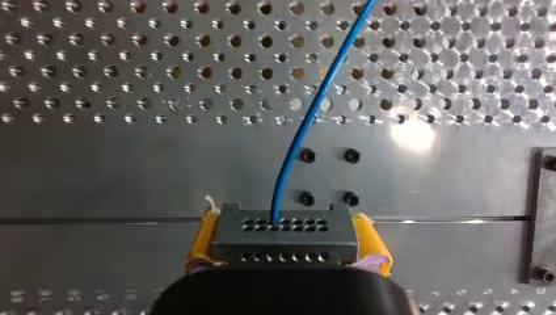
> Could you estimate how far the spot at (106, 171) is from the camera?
10.5 inches.
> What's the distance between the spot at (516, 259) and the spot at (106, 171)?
11.6 inches.
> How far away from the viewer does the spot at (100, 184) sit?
10.6 inches.
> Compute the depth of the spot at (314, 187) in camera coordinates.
10.8 inches.
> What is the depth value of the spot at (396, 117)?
10.6 inches.
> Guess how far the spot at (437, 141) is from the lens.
10.7 inches.
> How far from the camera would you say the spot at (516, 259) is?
11.3 inches.
